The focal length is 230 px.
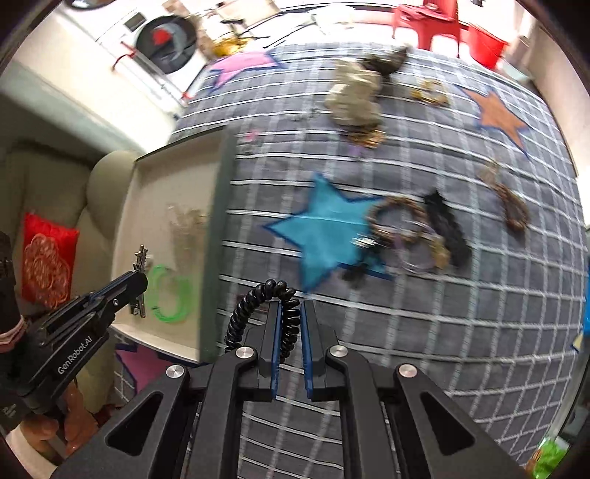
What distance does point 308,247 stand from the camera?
0.230 metres

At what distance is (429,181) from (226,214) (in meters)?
0.239

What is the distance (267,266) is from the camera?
239mm

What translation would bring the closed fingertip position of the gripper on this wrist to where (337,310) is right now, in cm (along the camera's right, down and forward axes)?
(4.6, 2.1, 8.0)

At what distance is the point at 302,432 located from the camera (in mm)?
190

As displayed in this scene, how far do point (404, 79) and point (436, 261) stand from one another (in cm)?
27.9

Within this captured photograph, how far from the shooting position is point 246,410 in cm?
21.2

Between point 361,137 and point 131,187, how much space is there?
14.63 inches

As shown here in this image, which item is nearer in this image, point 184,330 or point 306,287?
point 306,287

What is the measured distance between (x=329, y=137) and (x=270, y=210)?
0.386 ft

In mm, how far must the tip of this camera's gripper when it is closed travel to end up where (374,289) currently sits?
109

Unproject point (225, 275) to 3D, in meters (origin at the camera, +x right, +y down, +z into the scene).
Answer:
(-0.072, 0.028, 0.252)

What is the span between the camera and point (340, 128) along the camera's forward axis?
0.812 feet

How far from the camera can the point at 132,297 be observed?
14.7cm

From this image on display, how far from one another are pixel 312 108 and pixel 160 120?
1.116m

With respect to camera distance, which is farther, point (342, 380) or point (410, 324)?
point (410, 324)

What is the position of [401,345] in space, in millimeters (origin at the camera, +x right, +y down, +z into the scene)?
(108, 90, 184)

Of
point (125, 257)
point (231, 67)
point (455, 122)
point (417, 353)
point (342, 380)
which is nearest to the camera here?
point (342, 380)

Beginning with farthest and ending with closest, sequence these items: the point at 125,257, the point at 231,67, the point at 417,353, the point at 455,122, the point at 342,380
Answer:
the point at 231,67
the point at 125,257
the point at 455,122
the point at 417,353
the point at 342,380

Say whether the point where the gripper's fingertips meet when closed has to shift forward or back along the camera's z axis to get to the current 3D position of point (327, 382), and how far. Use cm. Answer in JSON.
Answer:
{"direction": "back", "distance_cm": 6.6}

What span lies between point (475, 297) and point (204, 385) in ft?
0.793

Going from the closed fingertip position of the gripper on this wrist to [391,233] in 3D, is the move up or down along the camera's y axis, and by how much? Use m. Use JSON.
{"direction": "up", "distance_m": 0.054}

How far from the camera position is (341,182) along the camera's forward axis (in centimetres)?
23.3

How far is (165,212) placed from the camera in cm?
30.0

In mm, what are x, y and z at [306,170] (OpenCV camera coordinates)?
(20, -93, 249)

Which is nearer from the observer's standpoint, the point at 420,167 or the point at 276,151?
the point at 420,167

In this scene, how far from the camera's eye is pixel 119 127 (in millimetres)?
685
